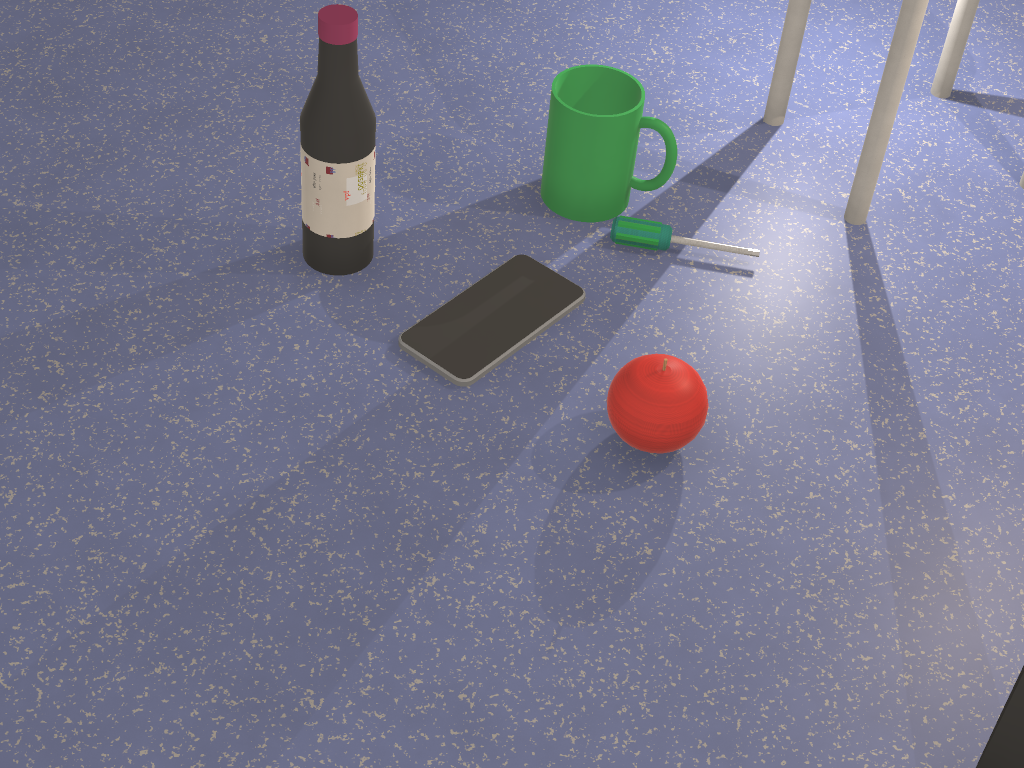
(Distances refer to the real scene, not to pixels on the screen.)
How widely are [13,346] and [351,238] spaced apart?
11.08 inches

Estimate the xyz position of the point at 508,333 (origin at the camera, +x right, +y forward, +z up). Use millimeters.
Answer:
(-3, 1295, 41)

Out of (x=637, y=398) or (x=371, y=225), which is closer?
(x=637, y=398)

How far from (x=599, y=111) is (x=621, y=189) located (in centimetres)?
7.7

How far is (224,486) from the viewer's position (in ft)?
3.818

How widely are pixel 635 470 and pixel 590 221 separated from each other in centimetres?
30.1

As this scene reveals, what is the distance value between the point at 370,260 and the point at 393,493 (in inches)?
10.44

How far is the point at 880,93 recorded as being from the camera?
4.457 feet

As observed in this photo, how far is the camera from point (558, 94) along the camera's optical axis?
139.9cm

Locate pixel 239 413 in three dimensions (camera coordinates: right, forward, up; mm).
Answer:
(-207, 1219, -22)

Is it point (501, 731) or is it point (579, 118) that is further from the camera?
point (579, 118)

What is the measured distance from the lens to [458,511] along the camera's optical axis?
3.816 ft

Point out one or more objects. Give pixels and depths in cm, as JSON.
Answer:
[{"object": "phone", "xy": [491, 320], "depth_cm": 130.5}, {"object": "bottle", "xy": [338, 153], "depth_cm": 125.8}]

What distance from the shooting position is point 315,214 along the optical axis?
1305 millimetres

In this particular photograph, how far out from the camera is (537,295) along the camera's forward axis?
133.2 centimetres

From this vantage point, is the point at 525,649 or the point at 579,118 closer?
the point at 525,649

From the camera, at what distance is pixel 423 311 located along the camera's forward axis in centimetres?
131.9

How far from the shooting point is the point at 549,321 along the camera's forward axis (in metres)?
1.310
